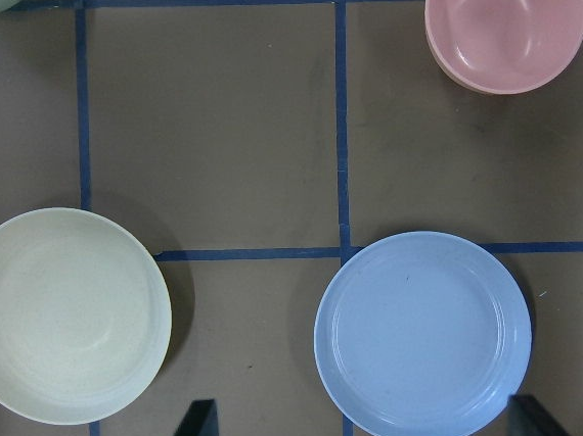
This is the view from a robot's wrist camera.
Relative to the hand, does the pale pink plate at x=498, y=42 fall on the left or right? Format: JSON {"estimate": "right"}
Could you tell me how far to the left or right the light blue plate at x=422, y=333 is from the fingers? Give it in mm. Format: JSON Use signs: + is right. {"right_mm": 82}
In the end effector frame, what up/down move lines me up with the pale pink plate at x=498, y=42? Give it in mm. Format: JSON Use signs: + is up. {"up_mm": 206}
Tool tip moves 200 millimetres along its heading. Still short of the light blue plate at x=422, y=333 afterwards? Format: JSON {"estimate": true}
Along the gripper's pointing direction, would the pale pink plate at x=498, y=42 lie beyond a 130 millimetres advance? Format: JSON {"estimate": true}
